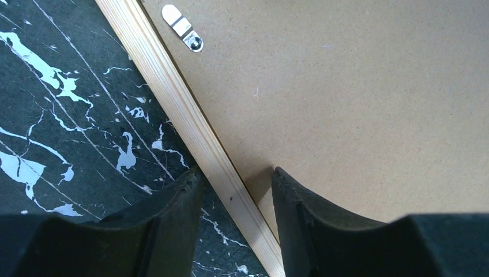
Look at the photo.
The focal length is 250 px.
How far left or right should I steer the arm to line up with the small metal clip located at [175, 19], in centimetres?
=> 2.9 centimetres left.
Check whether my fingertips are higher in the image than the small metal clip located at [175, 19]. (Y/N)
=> N.
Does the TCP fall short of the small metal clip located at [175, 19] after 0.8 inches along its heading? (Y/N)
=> Y.
